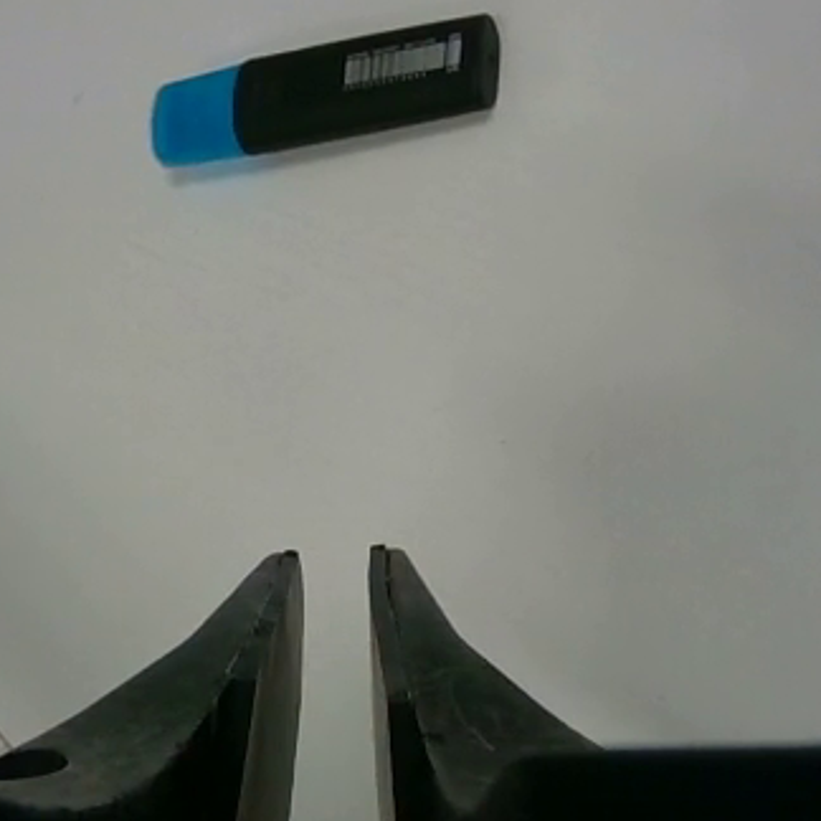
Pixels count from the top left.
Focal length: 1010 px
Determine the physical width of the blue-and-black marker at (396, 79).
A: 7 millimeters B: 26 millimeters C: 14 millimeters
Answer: B
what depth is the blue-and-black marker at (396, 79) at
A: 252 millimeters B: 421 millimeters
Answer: A
